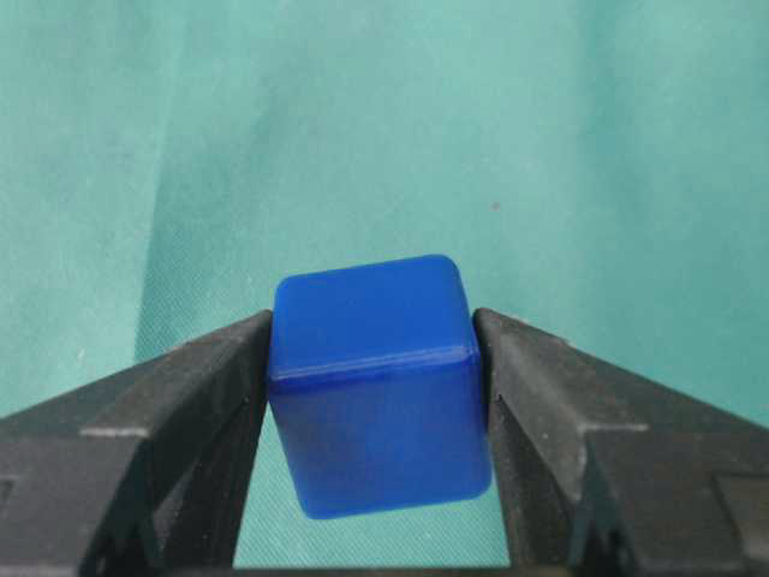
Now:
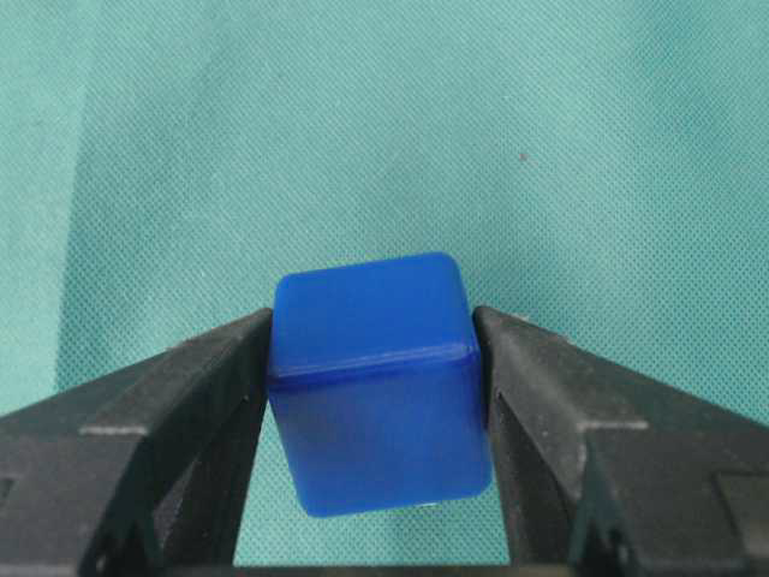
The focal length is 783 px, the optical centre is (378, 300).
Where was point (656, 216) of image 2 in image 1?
[592, 256]
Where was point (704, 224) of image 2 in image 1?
[627, 263]
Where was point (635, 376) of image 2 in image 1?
on the gripper
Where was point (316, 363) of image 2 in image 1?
moved
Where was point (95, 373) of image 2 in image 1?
[166, 351]
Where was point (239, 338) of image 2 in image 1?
on the gripper
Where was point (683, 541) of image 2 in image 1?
on the gripper
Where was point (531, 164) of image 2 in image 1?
[501, 211]
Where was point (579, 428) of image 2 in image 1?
on the gripper
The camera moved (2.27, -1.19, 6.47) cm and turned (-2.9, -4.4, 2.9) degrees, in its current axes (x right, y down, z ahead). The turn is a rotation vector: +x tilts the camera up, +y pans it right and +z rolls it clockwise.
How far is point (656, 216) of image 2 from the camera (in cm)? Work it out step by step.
In image 1: (592, 256)
Lens distortion: small
Without the rotation = (592, 256) rotated by (2.9, 4.4, -2.9) degrees = (656, 202)
Disparity in y = 202 - 216 = -14 px
Pixels from centre = 202 - 300 = -98 px
Depth = (focal length * move down - pixels from centre * move ahead) / disparity = (783 * (-1.19) - (-98) * 6.47) / (-14) = (-931.77 - (-634.06)) / (-14) = -297.71 / (-14) = 21.3 cm
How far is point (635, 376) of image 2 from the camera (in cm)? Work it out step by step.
In image 1: it moves with the camera, so can't triangulate
Estimated depth ≈ 10.9 cm
